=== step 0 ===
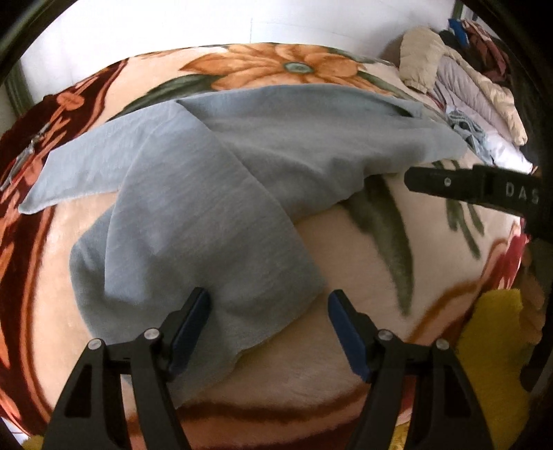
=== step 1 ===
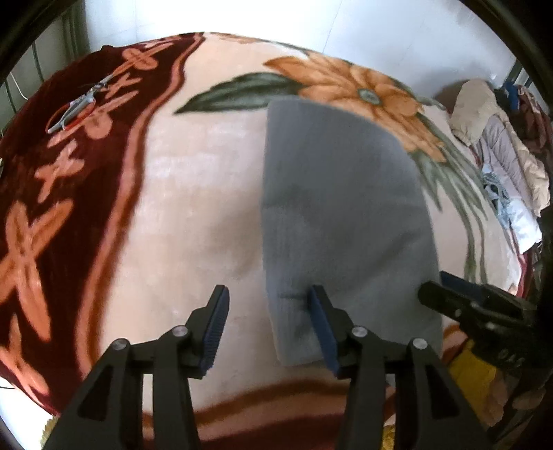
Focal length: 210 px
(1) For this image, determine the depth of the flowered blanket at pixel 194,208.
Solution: 170 mm
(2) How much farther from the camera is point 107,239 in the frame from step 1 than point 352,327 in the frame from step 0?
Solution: 65 mm
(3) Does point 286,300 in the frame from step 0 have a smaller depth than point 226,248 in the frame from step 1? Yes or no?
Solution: Yes
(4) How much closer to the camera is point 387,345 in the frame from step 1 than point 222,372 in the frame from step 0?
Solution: 26 mm
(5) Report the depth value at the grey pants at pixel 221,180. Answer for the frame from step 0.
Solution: 125 mm
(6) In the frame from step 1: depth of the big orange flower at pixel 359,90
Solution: 400 mm
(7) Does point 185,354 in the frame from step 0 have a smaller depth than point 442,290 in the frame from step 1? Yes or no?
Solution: Yes
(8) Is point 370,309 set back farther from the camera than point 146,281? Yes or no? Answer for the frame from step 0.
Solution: Yes
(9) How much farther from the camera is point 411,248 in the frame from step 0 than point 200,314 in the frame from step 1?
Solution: 61 mm
